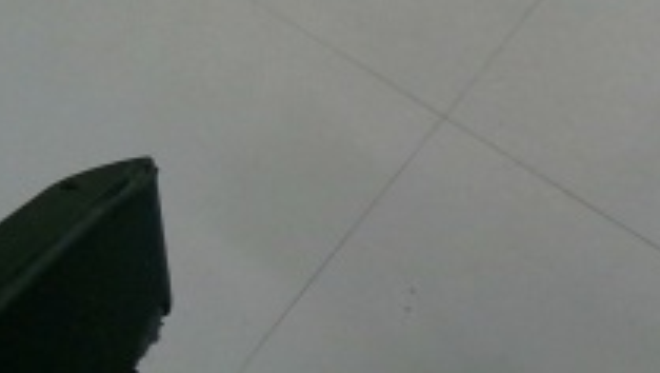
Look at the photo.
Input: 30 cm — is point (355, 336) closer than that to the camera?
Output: yes
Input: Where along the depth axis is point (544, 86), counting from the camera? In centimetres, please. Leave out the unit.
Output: 19.5
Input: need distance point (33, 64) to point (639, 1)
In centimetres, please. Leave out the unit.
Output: 19.3
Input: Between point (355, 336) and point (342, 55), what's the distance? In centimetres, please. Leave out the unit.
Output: 8.6
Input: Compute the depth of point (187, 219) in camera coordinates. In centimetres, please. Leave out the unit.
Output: 20.0
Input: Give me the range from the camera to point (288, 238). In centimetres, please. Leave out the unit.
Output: 19.1
